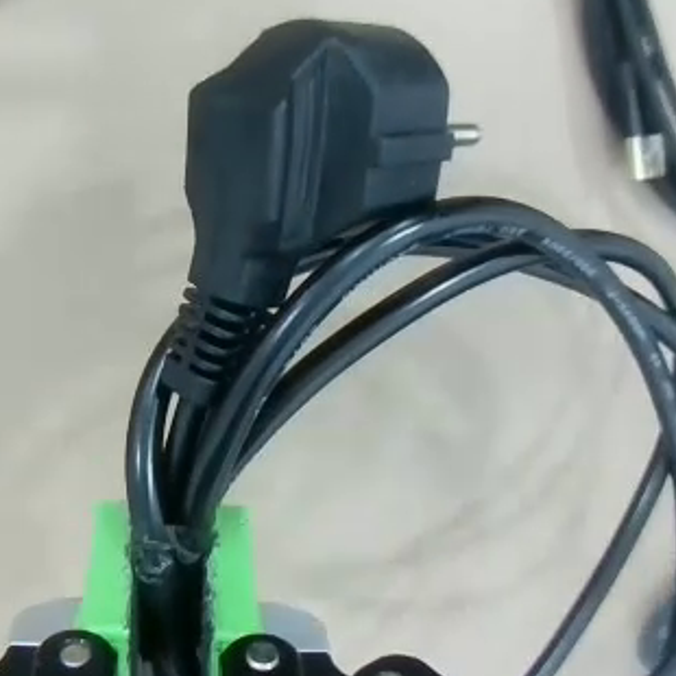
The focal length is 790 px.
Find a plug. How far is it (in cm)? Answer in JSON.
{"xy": [319, 138], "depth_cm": 10.9}
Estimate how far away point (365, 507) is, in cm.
23.5
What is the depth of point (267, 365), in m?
0.12
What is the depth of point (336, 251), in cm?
11.7
